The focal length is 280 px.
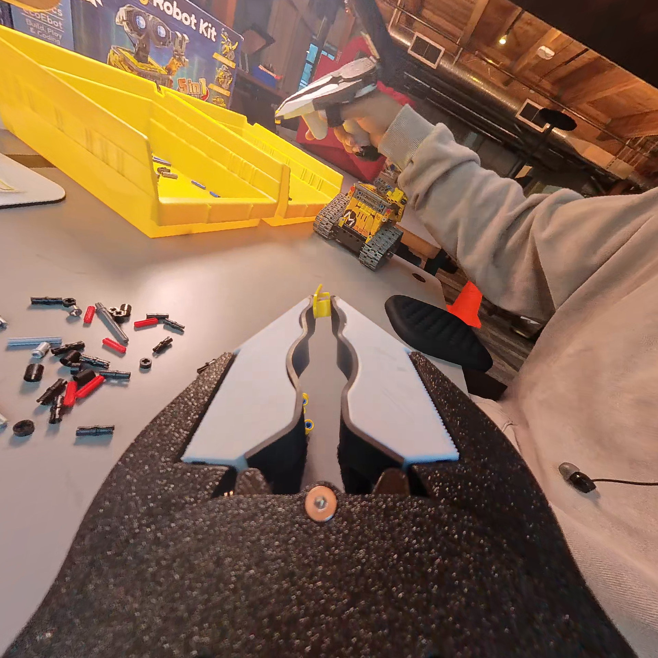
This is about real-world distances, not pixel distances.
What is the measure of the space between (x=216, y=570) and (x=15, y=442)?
16.7 cm

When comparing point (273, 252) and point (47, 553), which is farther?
point (273, 252)

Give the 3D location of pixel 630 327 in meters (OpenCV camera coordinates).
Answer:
(0.254, -0.002, 0.232)

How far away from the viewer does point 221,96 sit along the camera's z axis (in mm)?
567

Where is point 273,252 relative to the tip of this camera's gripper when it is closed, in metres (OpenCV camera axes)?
(-0.084, -0.101, 0.263)

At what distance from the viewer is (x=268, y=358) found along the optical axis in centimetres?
9.4

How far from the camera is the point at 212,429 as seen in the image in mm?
70

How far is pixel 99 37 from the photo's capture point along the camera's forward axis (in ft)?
1.352

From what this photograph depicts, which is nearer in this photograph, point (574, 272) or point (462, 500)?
point (462, 500)

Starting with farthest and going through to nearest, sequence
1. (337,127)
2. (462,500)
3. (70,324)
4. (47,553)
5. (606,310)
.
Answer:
(337,127) > (606,310) > (70,324) > (47,553) > (462,500)

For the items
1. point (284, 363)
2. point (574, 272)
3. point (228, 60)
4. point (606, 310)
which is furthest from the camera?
point (228, 60)

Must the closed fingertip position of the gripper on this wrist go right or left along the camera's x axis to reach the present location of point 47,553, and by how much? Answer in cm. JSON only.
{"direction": "left", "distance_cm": 11.8}

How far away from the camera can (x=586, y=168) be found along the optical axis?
493.1cm

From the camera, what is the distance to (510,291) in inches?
18.67

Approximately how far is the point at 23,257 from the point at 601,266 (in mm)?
553

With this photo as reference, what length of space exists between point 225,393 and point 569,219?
1.541 feet

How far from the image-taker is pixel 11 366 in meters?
0.161

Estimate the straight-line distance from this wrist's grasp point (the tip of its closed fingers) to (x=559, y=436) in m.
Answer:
0.233

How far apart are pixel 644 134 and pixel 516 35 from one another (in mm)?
2514

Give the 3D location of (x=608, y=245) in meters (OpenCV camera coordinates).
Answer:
(0.326, -0.097, 0.322)

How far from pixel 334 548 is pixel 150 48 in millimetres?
707

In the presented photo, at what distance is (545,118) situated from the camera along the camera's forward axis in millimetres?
2978

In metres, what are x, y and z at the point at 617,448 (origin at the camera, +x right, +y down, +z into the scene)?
(0.201, 0.084, 0.193)

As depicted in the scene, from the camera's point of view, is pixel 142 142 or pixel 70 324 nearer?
pixel 70 324

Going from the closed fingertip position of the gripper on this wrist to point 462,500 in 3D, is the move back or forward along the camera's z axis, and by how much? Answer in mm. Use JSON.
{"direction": "back", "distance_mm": 96}

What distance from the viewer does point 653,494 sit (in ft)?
0.535

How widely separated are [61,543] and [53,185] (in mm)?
354
